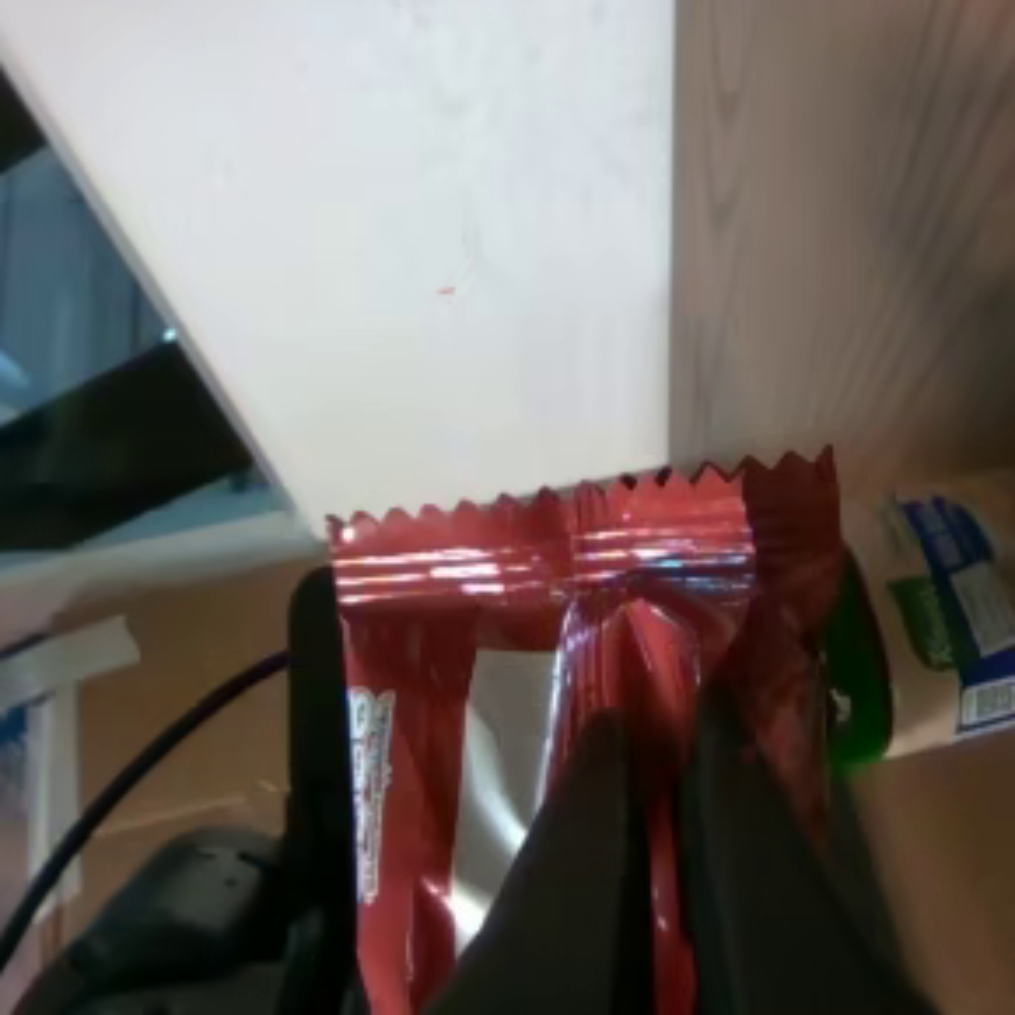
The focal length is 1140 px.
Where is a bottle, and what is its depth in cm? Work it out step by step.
Position in the image: (967, 624)
Opposite edges: (918, 488), (979, 732)
Apparent span = sqrt((979 - 918)**2 + (732 - 488)**2) = 252 px
Real span ~ 6.3 cm
Depth = focal length * real span / apparent span = 1140 * 6.3 / 252 = 28.5 cm
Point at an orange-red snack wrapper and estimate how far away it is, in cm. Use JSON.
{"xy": [491, 628], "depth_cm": 10.7}
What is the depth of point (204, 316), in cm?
78.2
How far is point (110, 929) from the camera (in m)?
0.239
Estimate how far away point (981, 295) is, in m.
0.321
